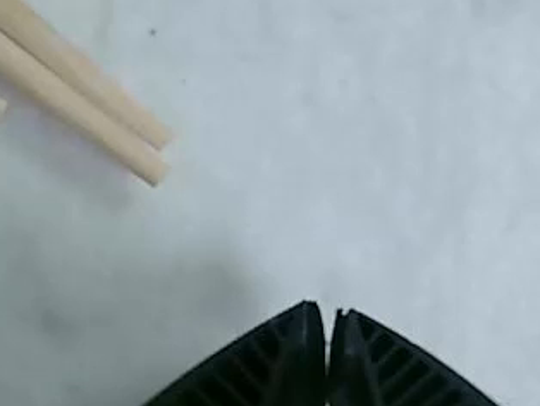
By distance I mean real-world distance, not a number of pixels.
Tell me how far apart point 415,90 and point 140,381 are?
8.9 centimetres

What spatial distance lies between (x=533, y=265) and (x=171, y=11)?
0.101 metres

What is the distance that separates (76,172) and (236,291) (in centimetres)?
4.0

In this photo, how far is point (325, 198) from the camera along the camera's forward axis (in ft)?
0.569

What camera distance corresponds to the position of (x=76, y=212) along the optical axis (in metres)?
0.163

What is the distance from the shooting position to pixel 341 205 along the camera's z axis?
0.174 meters

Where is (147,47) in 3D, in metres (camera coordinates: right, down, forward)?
(-0.025, -0.032, 0.169)

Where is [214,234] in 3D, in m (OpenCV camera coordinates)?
(-0.012, 0.007, 0.168)

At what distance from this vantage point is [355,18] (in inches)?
7.04

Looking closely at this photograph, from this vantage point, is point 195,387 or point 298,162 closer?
point 195,387

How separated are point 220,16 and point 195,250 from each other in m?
0.051

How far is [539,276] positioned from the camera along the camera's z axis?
181 mm

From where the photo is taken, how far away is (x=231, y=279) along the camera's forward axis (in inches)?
6.58

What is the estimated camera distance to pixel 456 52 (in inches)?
7.21

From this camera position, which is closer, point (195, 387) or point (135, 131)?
point (195, 387)

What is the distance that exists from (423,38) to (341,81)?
24 millimetres

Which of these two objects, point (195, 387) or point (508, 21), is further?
point (508, 21)

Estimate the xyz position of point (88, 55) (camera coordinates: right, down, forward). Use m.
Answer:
(-0.036, -0.029, 0.166)

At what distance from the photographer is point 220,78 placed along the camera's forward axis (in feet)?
0.558

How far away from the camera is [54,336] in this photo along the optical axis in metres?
0.159

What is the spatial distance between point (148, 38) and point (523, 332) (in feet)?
0.352
